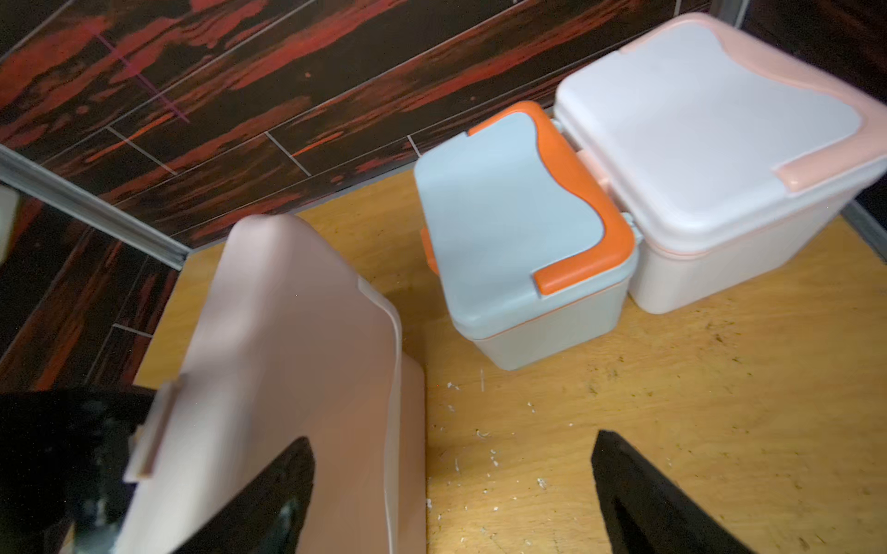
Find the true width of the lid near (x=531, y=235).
~142 mm
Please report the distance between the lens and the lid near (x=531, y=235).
~244 mm
